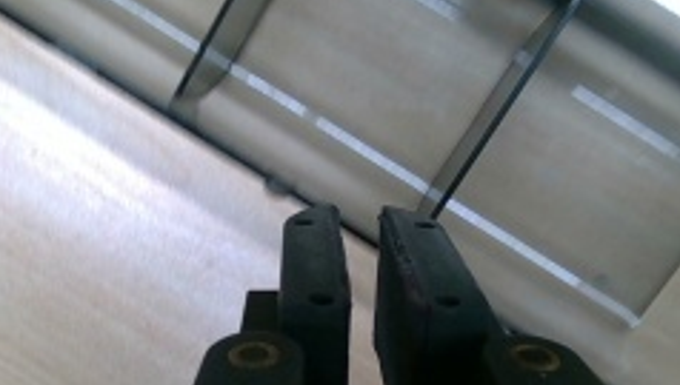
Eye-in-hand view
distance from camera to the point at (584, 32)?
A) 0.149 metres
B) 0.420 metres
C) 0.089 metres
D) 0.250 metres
A)
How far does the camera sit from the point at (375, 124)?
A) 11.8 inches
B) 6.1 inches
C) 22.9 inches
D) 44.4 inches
B)
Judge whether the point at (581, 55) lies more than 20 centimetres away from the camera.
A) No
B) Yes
A)
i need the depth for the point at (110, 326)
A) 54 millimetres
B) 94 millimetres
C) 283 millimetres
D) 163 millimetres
D)
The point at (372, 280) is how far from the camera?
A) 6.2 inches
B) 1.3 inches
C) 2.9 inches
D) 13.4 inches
A)
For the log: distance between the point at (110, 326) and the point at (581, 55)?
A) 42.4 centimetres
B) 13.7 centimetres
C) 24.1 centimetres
B)
